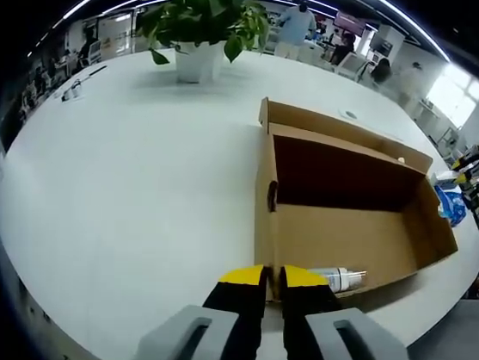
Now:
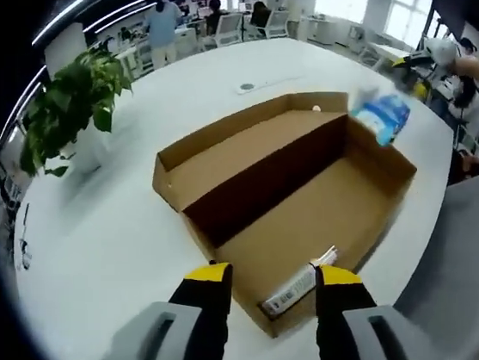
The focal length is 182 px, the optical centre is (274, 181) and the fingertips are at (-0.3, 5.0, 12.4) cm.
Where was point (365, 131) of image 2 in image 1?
[432, 196]
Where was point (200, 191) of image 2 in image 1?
[293, 135]
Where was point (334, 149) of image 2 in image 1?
[398, 199]
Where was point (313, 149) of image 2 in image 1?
[387, 182]
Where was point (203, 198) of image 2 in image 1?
[293, 140]
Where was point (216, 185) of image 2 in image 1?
[311, 140]
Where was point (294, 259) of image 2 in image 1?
[326, 256]
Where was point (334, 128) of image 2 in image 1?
[409, 182]
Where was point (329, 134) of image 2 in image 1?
[403, 184]
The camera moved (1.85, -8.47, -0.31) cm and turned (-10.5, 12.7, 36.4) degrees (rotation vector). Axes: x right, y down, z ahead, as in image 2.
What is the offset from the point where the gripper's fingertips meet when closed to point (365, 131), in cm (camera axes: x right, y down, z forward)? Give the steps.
Same point in image 1: (432, 196)
Lens distortion: too large to triangulate
Estimated depth: about 26.5 cm
Right of the camera: about 15.0 cm
Down from the camera: about -8.3 cm
Offset = (right, down, depth) - fingertips = (15.0, -8.3, 26.5) - (-0.3, 5.0, 12.4) = (15.3, -13.3, 14.1) cm
Is that point where the fingertips would close? no
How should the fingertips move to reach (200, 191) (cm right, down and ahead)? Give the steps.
Same point in image 1: (293, 135)
Lens distortion: small
Without the rotation = (293, 135) rotated by (10.5, -12.7, -36.4) degrees = (210, 109)
Shift in y = 109 - 191 = -82 px
Pixels from centre = 109 - 181 = -72 px
Depth = (focal length * move down - pixels from centre * move ahead) / shift = (182 * (-8.47) - (-72) * (-0.31)) / (-82) = (-1541.54 - 22.32) / (-82) = -1563.86 / (-82) = 19.1 cm
Right of the camera: about -8.2 cm
Down from the camera: about 1.1 cm
Offset = (right, down, depth) - fingertips = (-8.2, 1.1, 19.1) - (-0.3, 5.0, 12.4) = (-7.9, -3.9, 6.7) cm
Is that point where the fingertips would close? no
